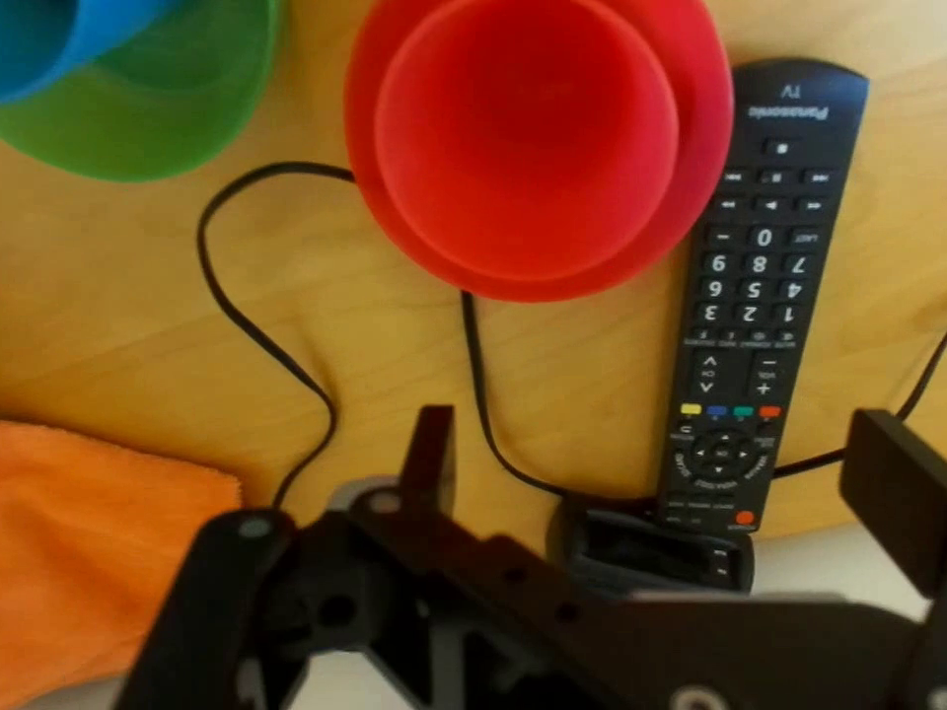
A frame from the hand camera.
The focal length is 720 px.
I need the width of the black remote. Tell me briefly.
5.4 cm or so.
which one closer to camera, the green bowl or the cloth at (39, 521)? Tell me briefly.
the green bowl
